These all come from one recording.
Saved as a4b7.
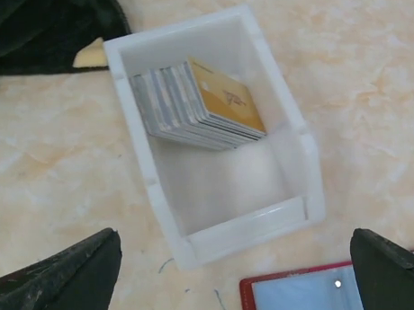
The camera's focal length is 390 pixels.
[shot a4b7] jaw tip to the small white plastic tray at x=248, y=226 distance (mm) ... 144
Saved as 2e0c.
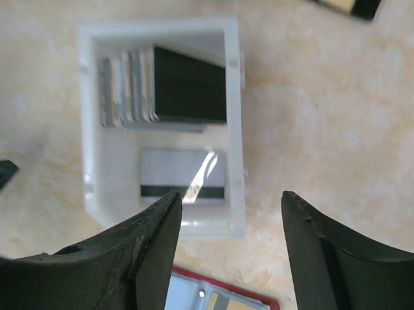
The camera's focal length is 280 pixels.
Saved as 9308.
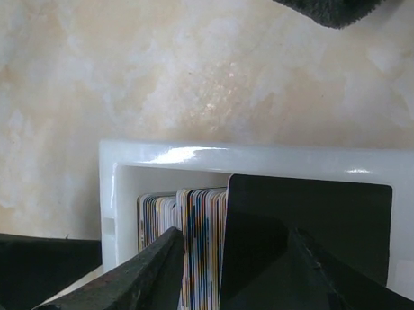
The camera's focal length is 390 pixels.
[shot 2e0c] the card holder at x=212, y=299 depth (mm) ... 290
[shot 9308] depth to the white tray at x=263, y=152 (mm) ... 144
